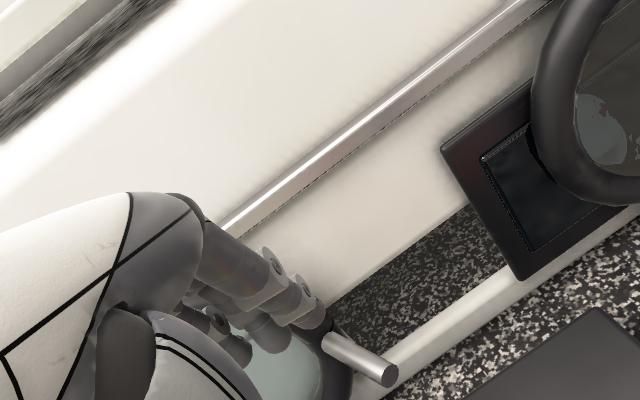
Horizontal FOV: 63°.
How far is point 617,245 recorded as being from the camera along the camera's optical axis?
58.3cm

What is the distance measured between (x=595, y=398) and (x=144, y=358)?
18.69 inches

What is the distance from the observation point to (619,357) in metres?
0.459

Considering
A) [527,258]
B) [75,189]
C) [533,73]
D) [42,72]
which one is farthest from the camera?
[42,72]

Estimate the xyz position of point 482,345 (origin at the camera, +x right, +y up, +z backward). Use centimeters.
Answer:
(18.6, -16.6, -59.3)

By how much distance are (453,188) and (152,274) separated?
1.434 feet

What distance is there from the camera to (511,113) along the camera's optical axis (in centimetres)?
46.1

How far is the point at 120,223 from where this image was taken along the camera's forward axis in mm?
101

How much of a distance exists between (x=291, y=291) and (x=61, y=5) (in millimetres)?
344

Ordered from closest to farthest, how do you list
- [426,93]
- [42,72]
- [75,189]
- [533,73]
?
[75,189] → [426,93] → [533,73] → [42,72]

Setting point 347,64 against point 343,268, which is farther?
point 343,268

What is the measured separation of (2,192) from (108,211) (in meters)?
0.350

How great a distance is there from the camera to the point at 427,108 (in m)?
0.455

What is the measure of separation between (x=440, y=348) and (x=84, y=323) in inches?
22.62

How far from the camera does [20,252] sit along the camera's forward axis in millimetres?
78

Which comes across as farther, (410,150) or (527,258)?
(527,258)

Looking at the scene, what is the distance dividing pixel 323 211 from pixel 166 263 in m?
0.372

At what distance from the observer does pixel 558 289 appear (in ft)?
1.926

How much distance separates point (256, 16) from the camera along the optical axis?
38.2cm

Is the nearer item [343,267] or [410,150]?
[410,150]

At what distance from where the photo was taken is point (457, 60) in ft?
1.394

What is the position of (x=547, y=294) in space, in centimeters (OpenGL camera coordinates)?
(25.9, -10.8, -59.0)

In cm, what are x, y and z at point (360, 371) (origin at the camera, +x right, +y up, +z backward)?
(3.4, -14.3, -43.2)
